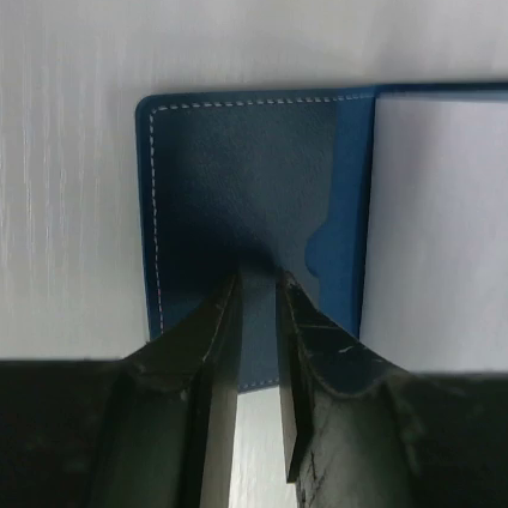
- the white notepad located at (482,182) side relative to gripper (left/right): Right
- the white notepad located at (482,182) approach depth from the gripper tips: 17 mm
